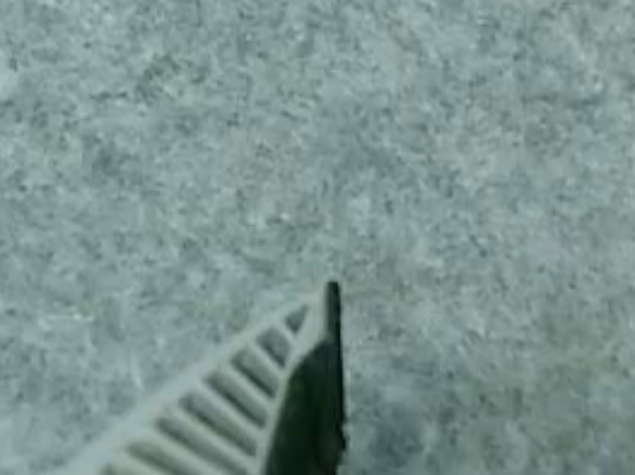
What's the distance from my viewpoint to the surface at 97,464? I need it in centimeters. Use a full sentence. From where the picture was taken, the surface at 97,464 is about 10.1 cm away.
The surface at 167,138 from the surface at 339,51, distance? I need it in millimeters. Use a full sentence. Taking depth into account, the surface at 167,138 and the surface at 339,51 are 38 mm apart.
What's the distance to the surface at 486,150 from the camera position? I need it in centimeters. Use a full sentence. In camera coordinates, the surface at 486,150 has a depth of 20.9 cm.
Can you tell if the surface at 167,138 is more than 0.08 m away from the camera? Yes.
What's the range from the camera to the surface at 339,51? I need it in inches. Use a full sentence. The range from the camera to the surface at 339,51 is 8.2 in.
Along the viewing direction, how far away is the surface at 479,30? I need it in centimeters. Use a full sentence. The distance between the lens and the surface at 479,30 is 21.9 cm.
